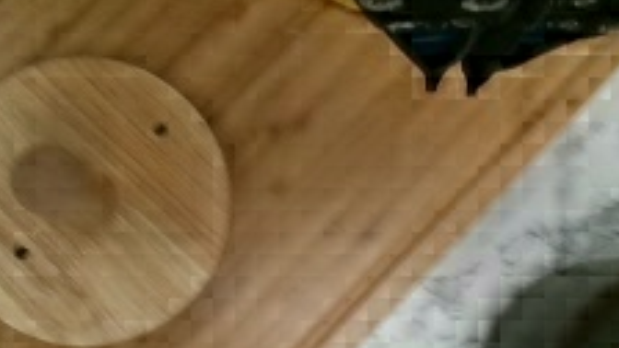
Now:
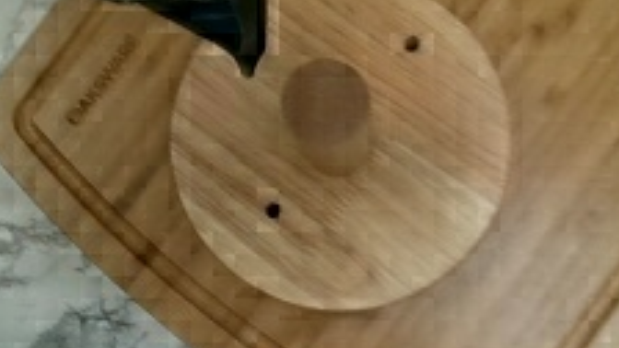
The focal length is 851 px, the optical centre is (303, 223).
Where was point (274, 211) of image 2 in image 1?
[22, 253]
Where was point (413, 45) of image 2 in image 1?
[160, 131]
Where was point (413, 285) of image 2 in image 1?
[131, 332]
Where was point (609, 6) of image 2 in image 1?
[335, 120]
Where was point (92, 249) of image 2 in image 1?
out of view
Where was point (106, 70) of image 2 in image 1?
out of view
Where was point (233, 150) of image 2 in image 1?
out of view
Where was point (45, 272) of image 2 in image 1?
out of view
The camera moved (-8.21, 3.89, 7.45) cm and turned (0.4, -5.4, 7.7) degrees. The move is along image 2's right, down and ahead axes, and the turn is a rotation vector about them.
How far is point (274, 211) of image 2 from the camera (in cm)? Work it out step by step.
Match in image 1: (22, 253)
Lens distortion: small
Without the rotation = (22, 253) rotated by (-0.4, 5.4, -7.7) degrees = (115, 289)
Disparity in x = 115 - 274 = -159 px
Pixels from centre = 115 - 303 = -188 px
Depth = (focal length * move right - pixels from centre * move ahead) / disparity = (851 * (-8.21) - (-188) * 7.45) / (-159) = (-6986.71 - (-1400.6)) / (-159) = -5586.11 / (-159) = 35.1 cm
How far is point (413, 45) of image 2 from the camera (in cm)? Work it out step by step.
Match in image 1: (160, 131)
Lens distortion: small
Without the rotation = (160, 131) rotated by (-0.4, 5.4, -7.7) degrees = (231, 152)
Disparity in x = 231 - 413 = -182 px
Pixels from centre = 231 - 303 = -72 px
Depth = (focal length * move right - pixels from centre * move ahead) / disparity = (851 * (-8.21) - (-72) * 7.45) / (-182) = (-6986.71 - (-536.4)) / (-182) = -6450.31 / (-182) = 35.4 cm
